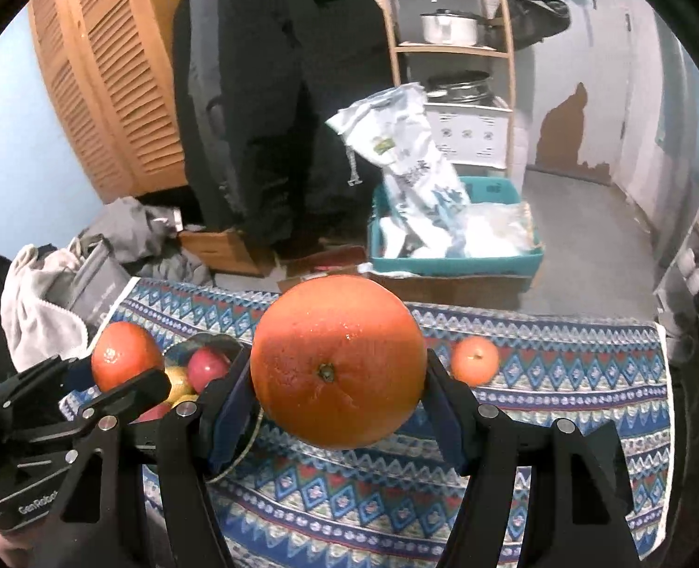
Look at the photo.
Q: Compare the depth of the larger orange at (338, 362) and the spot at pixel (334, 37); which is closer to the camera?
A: larger orange at (338, 362)
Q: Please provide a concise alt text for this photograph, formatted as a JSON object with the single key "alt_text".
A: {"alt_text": "A black gripper holding a round orange fruit above a table with a patterned cloth in a cluttered room."}
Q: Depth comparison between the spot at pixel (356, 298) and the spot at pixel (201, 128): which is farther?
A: spot at pixel (201, 128)
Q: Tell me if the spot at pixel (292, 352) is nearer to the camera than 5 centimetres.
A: nope
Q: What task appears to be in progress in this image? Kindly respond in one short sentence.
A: A gripper appears to be picking up or moving a piece of fruit.
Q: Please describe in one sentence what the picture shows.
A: The picture shows black grippers and several pieces of fruit at a table covered with a blue patterned cloth, with dark hanging garments, a rack and a teal bin in the background.
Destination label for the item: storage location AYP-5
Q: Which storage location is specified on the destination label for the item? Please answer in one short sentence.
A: The specified storage location is AYP-5.
